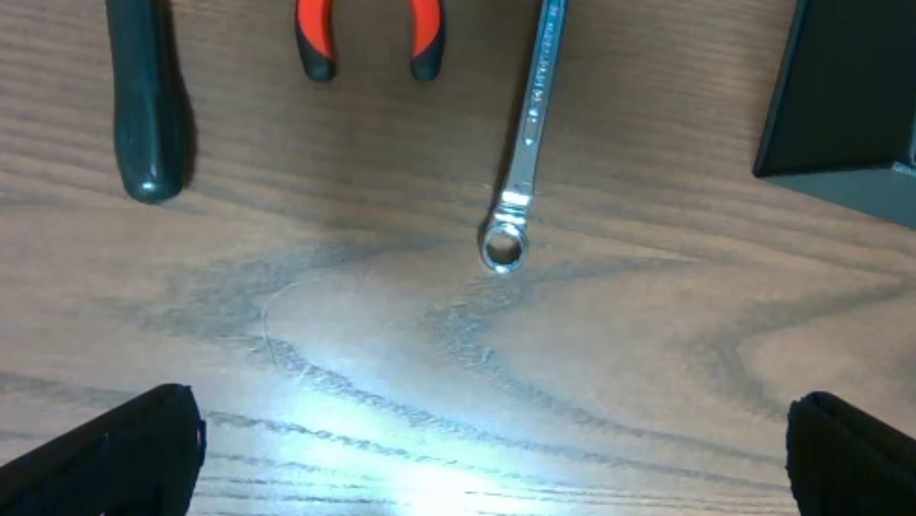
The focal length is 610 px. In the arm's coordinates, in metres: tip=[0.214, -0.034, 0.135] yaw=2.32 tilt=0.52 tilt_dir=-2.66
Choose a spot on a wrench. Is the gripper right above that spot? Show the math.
Wrench: pixel (503, 237)
Spot straight below the gripper: (439, 310)
Gap right in the image ≈ 0.025 m
Gap up in the image ≈ 0.030 m
Image right, in the arm's axes = (cos(yaw), sin(yaw)) = (cos(2.32), sin(2.32)) = (-0.681, 0.732)
Image up, in the arm's axes = (-sin(yaw), cos(yaw)) = (-0.732, -0.681)
Move = gap right × image right + gap up × image up = 0.025 × (-0.681, 0.732) + 0.030 × (-0.732, -0.681) = (-0.039, -0.002) m
Target = tip + move = (0.214, -0.034) + (-0.039, -0.002) = (0.175, -0.036) m
Distance to move = √((-0.039)² + (-0.002)²) = 0.039 m
Lined up (within 0.02 m)? 0.039 ≥ 0.02, so no
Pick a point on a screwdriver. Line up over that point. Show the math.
Screwdriver: pixel (148, 101)
Spot straight below the gripper: (439, 310)
Gap right in the image ≈ -0.104 m
Gap up in the image ≈ 0.075 m
Image right, in the arm's axes = (cos(yaw), sin(yaw)) = (cos(2.32), sin(2.32)) = (-0.681, 0.732)
Image up, in the arm's axes = (-sin(yaw), cos(yaw)) = (-0.732, -0.681)
Move = gap right × image right + gap up × image up = -0.104 × (-0.681, 0.732) + 0.075 × (-0.732, -0.681) = (0.016, -0.127) m
Target = tip + move = (0.214, -0.034) + (0.016, -0.127) = (0.230, -0.161) m
Distance to move = √(0.016² + (-0.127)²) = 0.128 m
Lined up before moving (within 0.02 m)? 0.128 ≥ 0.02, so no
